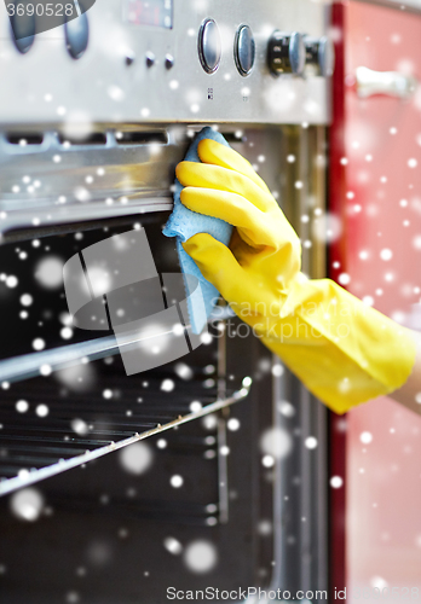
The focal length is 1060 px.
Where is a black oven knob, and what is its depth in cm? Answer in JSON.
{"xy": [209, 46], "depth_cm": 81.1}
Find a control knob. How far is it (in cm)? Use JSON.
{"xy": [286, 53], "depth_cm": 89.4}
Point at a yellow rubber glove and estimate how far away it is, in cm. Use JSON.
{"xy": [286, 294], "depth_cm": 95.1}
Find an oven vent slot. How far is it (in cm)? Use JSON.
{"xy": [142, 138], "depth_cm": 81.2}
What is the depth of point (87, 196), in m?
0.75
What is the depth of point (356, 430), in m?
1.06
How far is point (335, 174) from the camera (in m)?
1.03
